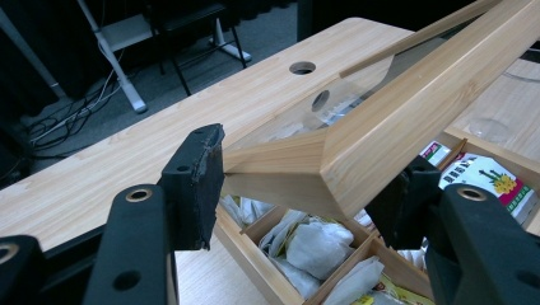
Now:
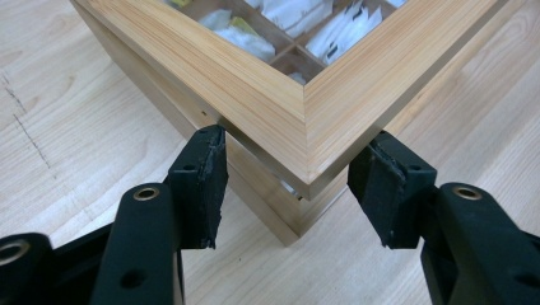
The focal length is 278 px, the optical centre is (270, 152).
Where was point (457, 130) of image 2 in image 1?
out of view
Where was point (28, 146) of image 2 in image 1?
out of view
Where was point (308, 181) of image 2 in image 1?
moved
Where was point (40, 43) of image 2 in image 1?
hidden
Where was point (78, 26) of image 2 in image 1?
hidden
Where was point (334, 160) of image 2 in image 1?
moved
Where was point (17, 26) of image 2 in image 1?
hidden
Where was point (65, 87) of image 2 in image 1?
hidden
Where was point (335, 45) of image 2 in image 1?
hidden
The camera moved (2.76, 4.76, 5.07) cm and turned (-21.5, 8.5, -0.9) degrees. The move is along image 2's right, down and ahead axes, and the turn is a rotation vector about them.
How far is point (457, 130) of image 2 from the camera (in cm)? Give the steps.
Match in image 1: out of view, so can't triangulate
Depth ≈ 23.1 cm
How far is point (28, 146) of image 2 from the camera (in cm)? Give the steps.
Match in image 1: out of view, so can't triangulate
Depth ≈ 21.8 cm
